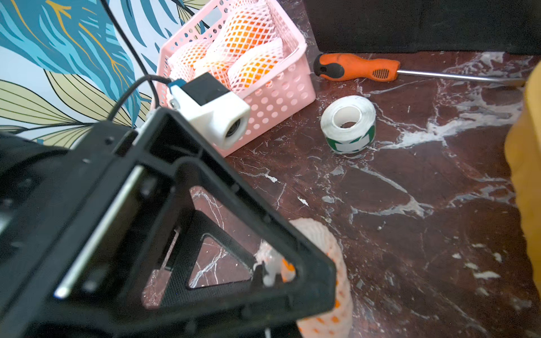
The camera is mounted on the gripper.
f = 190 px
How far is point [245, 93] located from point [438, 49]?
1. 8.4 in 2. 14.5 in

1

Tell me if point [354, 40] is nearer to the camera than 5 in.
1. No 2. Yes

1

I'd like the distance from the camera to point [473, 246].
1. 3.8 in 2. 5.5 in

2

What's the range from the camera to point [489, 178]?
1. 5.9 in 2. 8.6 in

1

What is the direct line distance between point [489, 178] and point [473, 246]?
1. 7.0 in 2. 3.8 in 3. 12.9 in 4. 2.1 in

4

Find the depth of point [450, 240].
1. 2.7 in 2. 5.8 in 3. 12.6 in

2

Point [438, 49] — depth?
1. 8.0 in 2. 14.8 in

1

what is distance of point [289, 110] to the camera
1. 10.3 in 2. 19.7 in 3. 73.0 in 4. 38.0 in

1

